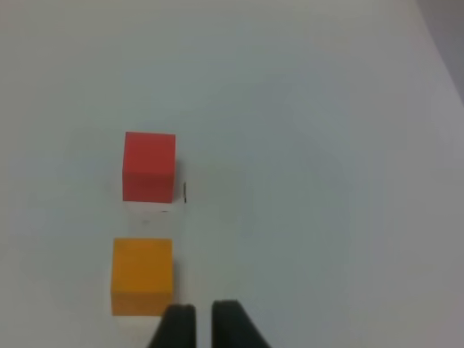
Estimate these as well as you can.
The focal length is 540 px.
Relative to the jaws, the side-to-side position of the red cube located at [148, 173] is 0.02 m left.
